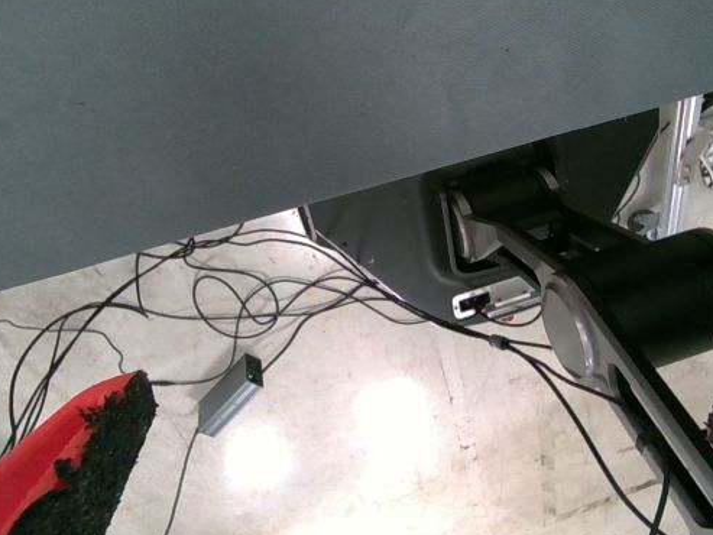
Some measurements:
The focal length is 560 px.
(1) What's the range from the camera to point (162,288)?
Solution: about 120.4 centimetres
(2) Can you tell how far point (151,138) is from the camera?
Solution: about 19.7 centimetres
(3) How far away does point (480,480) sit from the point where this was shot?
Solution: about 186.6 centimetres
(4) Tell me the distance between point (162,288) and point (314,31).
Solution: about 109.5 centimetres
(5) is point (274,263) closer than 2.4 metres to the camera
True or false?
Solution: true
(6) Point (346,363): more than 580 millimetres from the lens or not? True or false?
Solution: true
